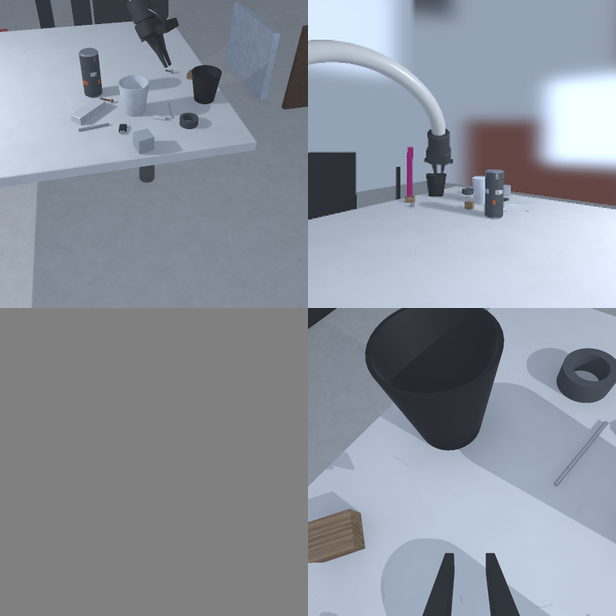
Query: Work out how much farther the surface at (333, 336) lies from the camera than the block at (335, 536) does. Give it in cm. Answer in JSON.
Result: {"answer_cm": 152.6}
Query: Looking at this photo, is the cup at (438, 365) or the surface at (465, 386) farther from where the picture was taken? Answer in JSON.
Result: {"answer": "cup at (438, 365)"}
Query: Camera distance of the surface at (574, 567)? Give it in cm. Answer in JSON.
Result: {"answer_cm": 15.6}
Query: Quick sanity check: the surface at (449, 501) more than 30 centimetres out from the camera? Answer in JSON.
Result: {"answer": false}
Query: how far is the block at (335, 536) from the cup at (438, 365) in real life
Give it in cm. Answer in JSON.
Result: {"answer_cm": 15.5}
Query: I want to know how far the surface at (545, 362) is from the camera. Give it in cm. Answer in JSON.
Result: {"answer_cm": 23.3}
